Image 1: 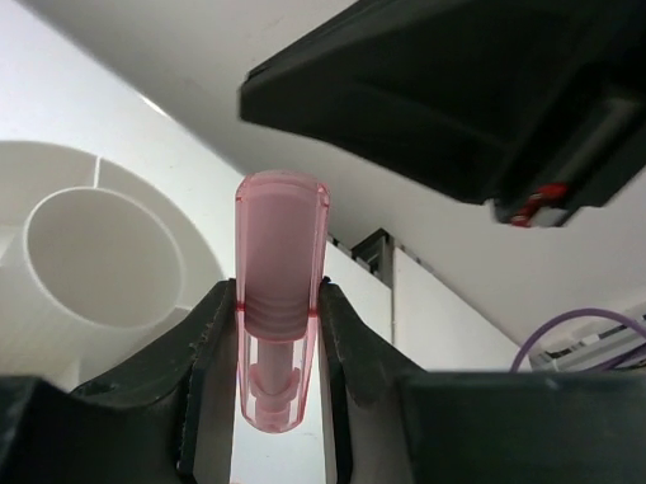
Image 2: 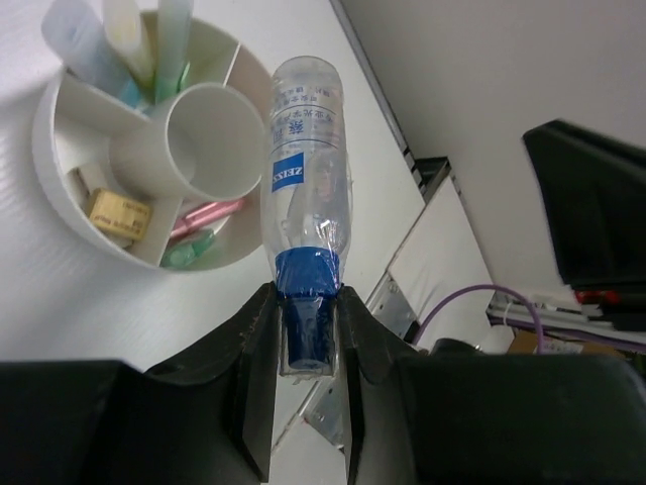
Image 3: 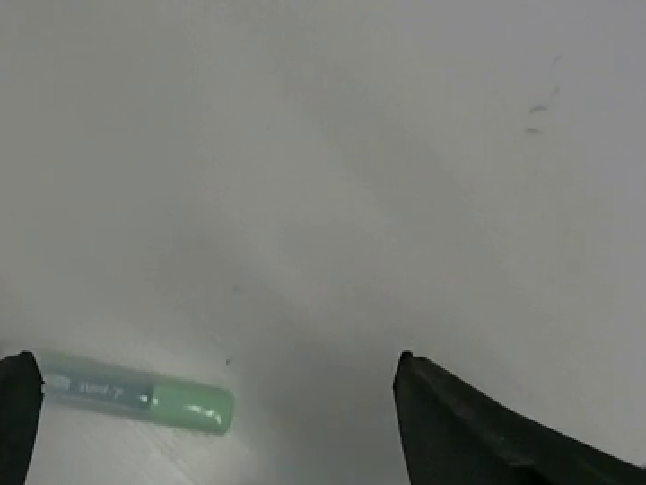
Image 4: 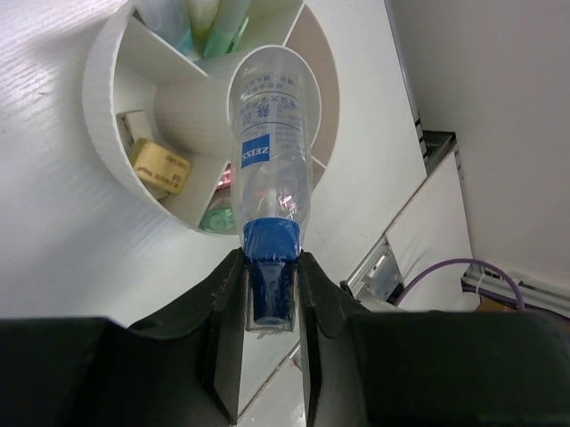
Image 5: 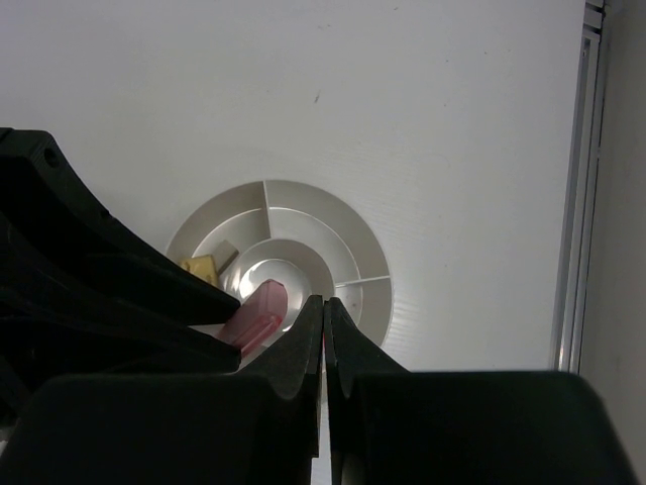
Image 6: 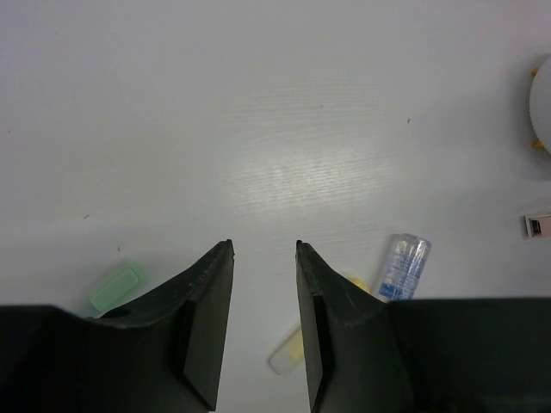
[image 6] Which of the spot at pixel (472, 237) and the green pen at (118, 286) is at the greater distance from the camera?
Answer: The spot at pixel (472, 237)
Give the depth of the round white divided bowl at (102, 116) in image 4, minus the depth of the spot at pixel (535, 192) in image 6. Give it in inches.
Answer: -9.2 inches
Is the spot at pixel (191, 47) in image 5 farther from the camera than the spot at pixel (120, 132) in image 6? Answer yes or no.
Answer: Yes
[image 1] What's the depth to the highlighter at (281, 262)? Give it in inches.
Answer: 5.5 inches
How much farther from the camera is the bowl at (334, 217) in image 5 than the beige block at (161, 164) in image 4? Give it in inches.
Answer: 2.5 inches
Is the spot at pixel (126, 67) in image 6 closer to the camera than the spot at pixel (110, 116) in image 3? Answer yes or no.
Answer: Yes
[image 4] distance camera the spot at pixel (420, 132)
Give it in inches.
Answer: 20.4 inches
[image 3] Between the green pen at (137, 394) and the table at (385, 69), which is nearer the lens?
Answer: The green pen
